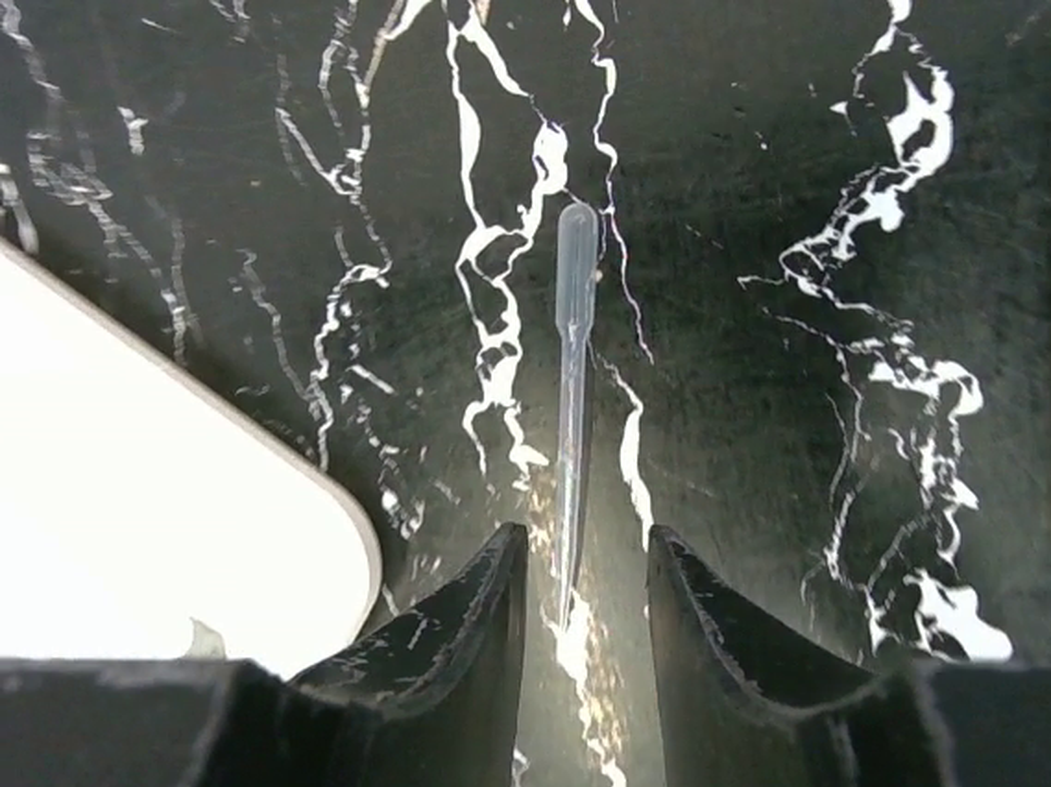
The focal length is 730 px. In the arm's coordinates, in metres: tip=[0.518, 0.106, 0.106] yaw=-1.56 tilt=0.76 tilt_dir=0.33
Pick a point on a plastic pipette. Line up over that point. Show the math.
Plastic pipette: at (580, 220)
Where the gripper would land: (672, 469)
Gap right in the picture ≈ -0.025 m
Gap up in the picture ≈ 0.077 m
Picture right, in the arm's axes = (cos(yaw), sin(yaw)) = (cos(-1.56), sin(-1.56)) = (0.011, -1.000)
Picture up, in the arm's axes = (-sin(yaw), cos(yaw)) = (1.000, 0.011)
Move = gap right × picture right + gap up × picture up = -0.025 × (0.011, -1.000) + 0.077 × (1.000, 0.011) = (0.077, 0.026) m
New position = tip + move = (0.518, 0.106) + (0.077, 0.026) = (0.595, 0.132) m
Length of the move = √(0.077² + 0.026²) = 0.081 m
Lined up already (within 0.02 m)? 0.081 ≥ 0.02, so no
